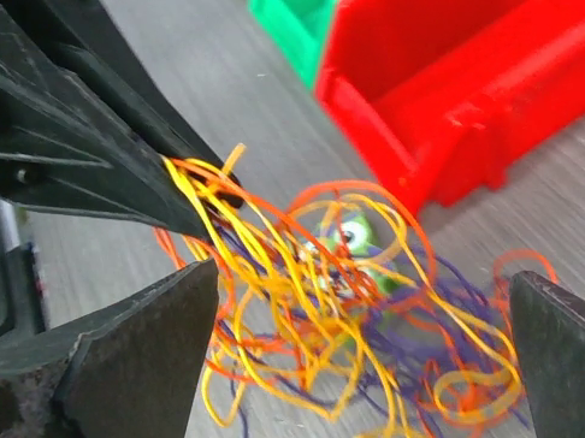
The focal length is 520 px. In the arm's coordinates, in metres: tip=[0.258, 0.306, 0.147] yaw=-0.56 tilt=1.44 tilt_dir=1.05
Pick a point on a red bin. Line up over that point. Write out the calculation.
Red bin: pixel (494, 35)
Spot straight below the gripper: (440, 387)
Error right in the picture ≈ 0.056 m
Error up in the picture ≈ 0.227 m
Picture right, in the arm's axes = (cos(yaw), sin(yaw)) = (cos(-0.56), sin(-0.56)) = (0.847, -0.531)
Picture up, in the arm's axes = (-sin(yaw), cos(yaw)) = (0.531, 0.847)
Move = error right × picture right + error up × picture up = 0.056 × (0.847, -0.531) + 0.227 × (0.531, 0.847) = (0.168, 0.163) m
New position = tip + move = (0.258, 0.306) + (0.168, 0.163) = (0.426, 0.469) m
Length of the move = √(0.168² + 0.163²) = 0.234 m
Lined up before the move (within 0.02 m)? 0.234 ≥ 0.02, so no
